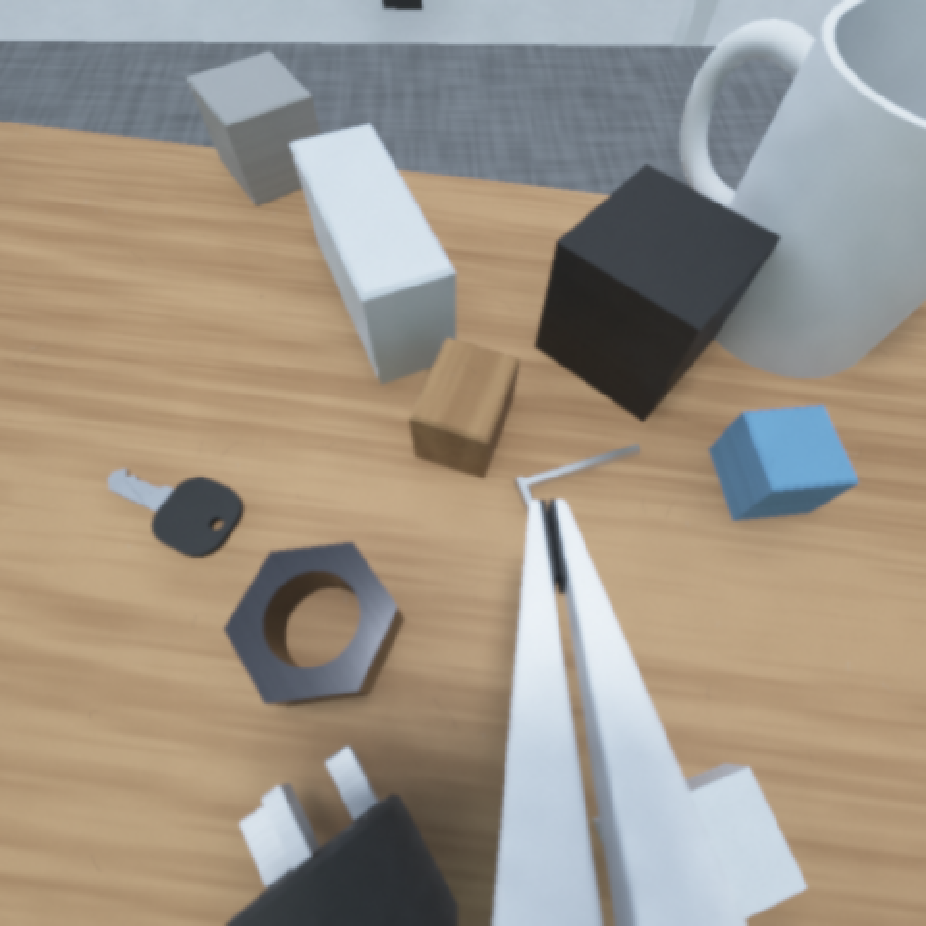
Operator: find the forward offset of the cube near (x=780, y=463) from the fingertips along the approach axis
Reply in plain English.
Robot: About 3.2 cm, forward only.
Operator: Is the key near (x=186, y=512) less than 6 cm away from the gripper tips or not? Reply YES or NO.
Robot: NO.
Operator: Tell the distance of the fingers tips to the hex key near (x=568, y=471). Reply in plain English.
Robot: I'd put it at 5.8 cm.
